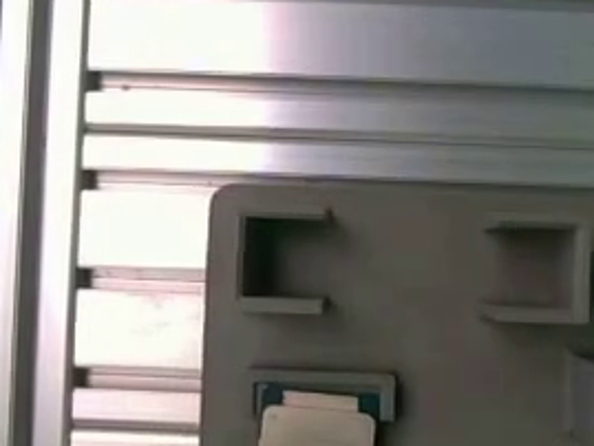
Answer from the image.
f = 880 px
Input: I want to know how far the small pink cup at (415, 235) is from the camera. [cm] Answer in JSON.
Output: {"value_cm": null}
